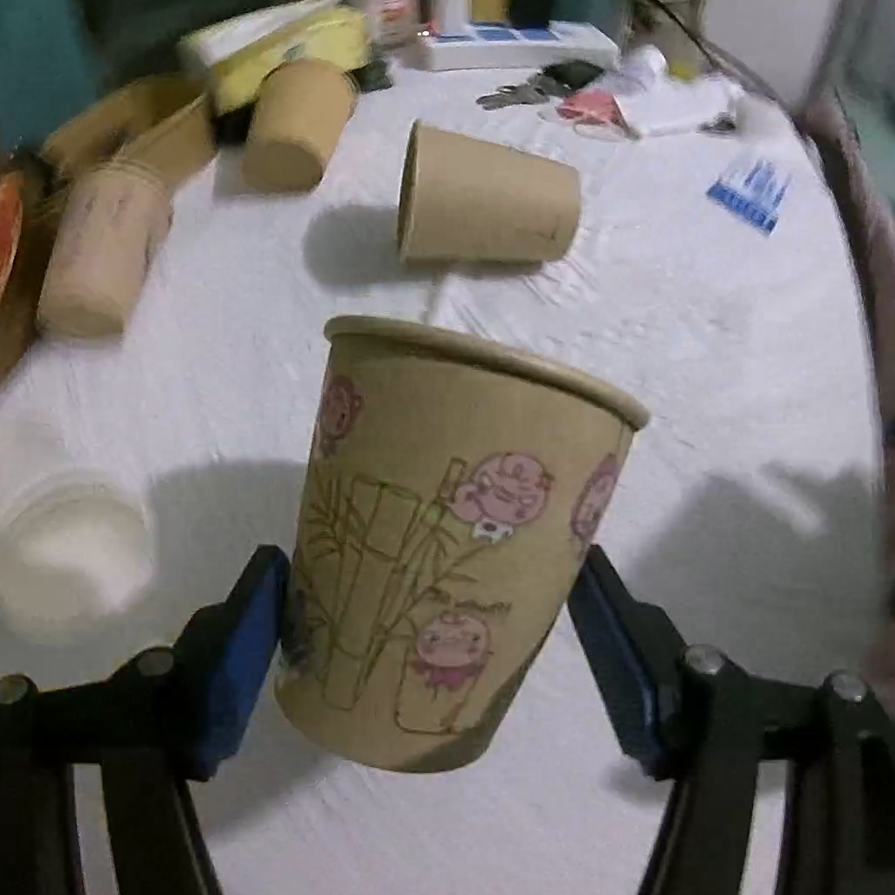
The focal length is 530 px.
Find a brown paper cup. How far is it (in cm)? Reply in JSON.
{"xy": [463, 469], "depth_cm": 8.5}
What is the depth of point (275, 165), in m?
0.293
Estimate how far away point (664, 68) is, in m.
0.389
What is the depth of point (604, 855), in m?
0.136
